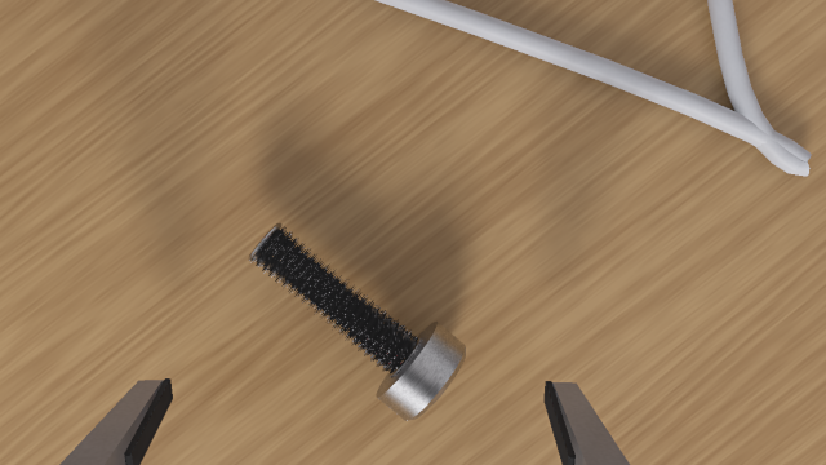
how far in front of the tool tip is the bolt, along the approach -> 0.2in
how far in front of the tool tip is the spot at [740, 448], along the approach -> 0.4in
how far in front of the tool tip is the spot at [244, 40], along the approach -> 1.7in
how far in front of the tool tip is the spot at [38, 441], along the approach -> 0.3in
